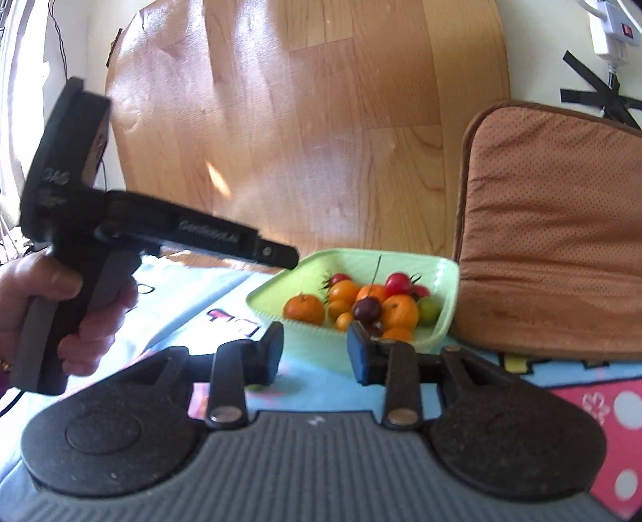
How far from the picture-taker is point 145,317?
340 millimetres

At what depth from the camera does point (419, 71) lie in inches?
10.77

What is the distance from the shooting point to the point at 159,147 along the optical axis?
1.668 ft

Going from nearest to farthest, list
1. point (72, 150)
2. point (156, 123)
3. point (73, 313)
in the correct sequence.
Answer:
point (72, 150)
point (73, 313)
point (156, 123)

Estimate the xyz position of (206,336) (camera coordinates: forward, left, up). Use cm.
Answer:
(29.7, 11.5, -8.3)

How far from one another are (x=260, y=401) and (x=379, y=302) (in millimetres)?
132

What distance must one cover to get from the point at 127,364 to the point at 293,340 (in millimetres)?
182

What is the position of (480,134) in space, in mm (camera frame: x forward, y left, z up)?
(281, -188, 139)

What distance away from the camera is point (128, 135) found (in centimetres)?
53.1

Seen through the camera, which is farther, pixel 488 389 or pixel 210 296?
pixel 210 296

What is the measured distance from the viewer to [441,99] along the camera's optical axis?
0.283 metres

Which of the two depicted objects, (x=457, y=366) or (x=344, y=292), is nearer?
(x=457, y=366)

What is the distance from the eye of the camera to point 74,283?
11.6 centimetres

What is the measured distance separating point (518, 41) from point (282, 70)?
1.019 feet

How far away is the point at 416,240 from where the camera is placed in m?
0.384

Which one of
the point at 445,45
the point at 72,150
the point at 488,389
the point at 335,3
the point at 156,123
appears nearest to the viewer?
the point at 488,389

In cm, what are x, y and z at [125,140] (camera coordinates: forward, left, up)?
(53.9, 42.4, 26.4)

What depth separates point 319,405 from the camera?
19.9 cm

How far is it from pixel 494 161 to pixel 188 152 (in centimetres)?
48.4

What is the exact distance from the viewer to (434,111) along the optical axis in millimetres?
296

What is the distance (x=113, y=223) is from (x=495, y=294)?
13.85 inches

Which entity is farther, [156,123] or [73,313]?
[156,123]

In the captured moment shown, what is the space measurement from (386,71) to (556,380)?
0.354 metres
